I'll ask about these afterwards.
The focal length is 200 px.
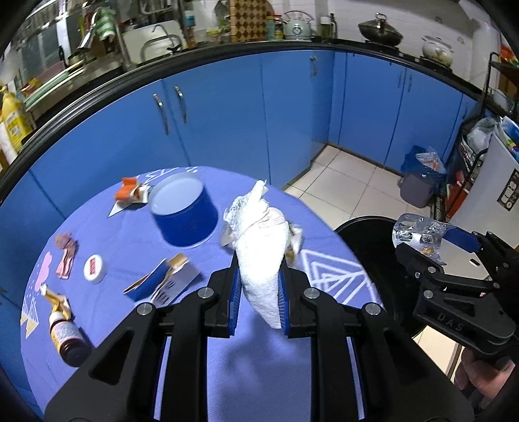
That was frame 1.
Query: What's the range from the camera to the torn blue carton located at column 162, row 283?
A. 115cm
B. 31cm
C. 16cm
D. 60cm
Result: C
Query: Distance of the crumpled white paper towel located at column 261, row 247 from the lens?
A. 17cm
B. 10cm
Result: B
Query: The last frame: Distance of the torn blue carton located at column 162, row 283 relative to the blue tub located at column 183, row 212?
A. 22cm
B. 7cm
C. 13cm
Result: B
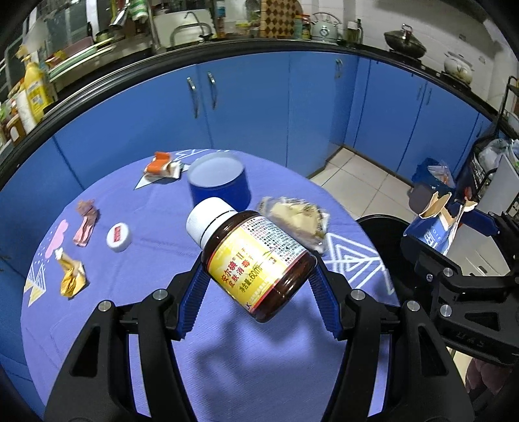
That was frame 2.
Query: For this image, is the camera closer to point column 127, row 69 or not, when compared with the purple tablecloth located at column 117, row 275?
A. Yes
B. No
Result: B
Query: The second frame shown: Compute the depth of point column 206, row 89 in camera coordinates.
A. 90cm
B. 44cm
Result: B
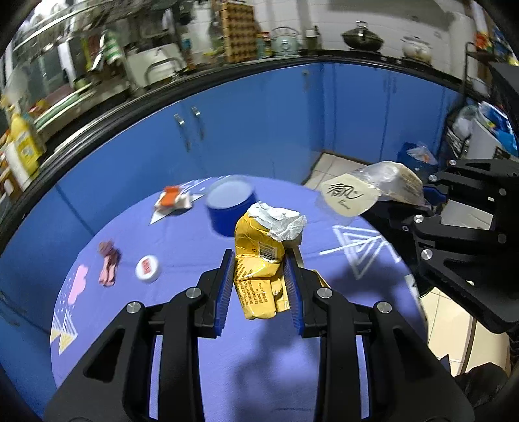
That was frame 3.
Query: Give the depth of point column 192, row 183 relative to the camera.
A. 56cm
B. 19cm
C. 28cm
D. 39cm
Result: D
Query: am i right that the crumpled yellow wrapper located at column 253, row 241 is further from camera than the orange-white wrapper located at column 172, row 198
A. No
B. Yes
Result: A
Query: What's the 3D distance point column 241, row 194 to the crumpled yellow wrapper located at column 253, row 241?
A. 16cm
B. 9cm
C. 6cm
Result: A
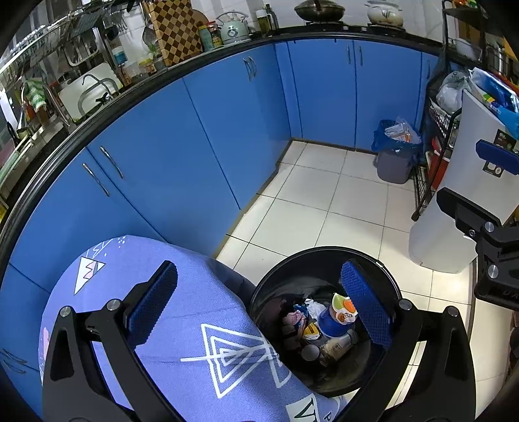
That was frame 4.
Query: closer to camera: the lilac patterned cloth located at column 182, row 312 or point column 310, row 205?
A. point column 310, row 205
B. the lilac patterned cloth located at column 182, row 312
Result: B
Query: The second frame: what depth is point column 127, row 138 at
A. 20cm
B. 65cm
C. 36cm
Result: C
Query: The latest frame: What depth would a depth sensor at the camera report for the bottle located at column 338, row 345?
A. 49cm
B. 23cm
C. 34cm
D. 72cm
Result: C
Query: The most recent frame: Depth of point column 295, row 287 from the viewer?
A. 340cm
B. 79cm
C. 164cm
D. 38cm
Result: D
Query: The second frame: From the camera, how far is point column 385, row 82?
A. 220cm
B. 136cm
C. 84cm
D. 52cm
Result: C
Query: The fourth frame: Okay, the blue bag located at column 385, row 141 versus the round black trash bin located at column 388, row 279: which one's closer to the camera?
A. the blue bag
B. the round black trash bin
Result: B
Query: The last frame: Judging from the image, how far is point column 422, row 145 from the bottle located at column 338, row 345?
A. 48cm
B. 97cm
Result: B
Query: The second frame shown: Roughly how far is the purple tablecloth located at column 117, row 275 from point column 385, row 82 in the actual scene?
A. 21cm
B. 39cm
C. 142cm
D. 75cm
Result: C
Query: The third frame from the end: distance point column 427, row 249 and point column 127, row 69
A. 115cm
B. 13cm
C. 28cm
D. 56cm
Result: D
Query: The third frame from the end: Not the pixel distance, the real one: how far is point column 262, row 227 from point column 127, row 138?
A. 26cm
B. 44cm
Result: B
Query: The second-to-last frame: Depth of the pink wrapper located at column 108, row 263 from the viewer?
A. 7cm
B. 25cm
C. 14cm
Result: B
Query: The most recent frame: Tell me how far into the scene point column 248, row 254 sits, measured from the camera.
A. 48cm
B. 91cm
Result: B
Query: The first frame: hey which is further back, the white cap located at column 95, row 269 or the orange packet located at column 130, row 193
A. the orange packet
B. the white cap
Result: A
